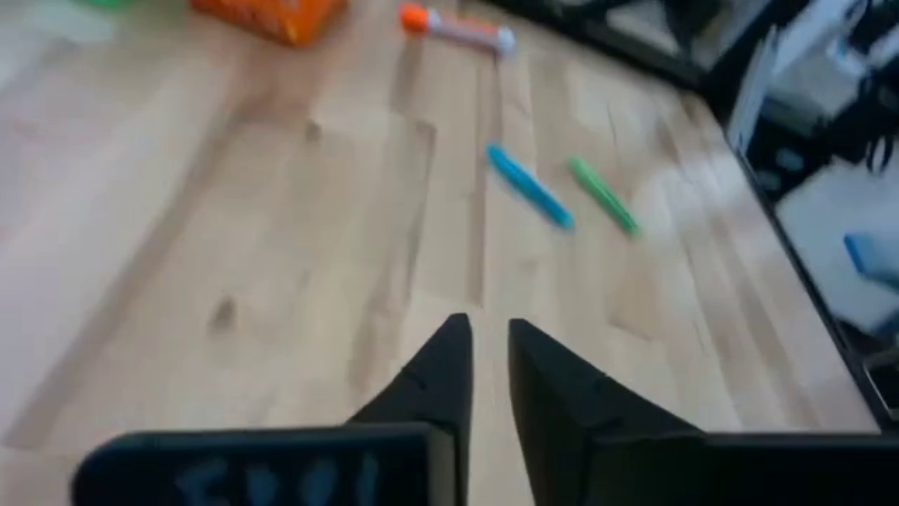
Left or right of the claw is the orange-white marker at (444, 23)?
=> Left
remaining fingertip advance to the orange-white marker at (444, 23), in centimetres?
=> 39.1 centimetres
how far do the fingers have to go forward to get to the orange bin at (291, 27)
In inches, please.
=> 10.8 inches
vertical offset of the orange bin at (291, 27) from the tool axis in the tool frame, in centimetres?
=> 10.1 centimetres up
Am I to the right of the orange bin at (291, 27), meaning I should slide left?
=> Yes
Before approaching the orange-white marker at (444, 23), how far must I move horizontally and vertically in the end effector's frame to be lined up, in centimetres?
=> 2.0 centimetres left, 11.8 centimetres up
